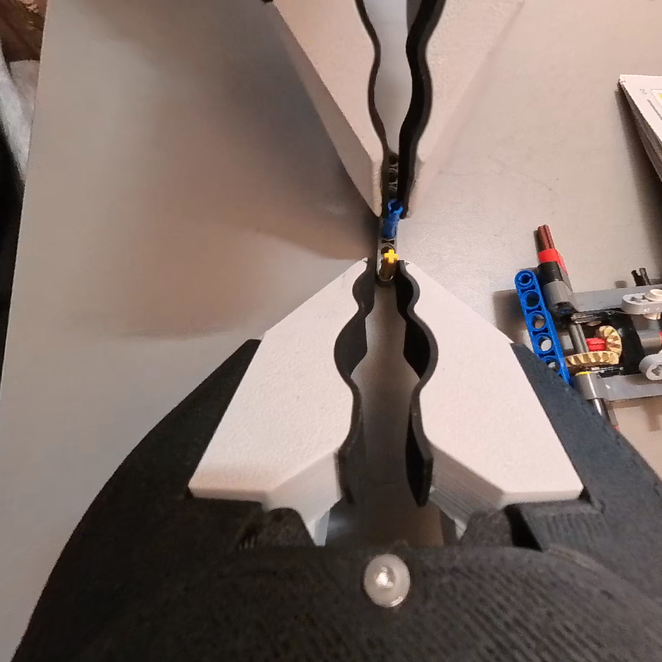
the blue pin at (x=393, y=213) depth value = 13.1 cm.
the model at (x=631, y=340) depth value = 13.0 cm.
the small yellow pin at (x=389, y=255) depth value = 13.8 cm.
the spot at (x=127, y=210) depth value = 16.2 cm.
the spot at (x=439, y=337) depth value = 9.3 cm.
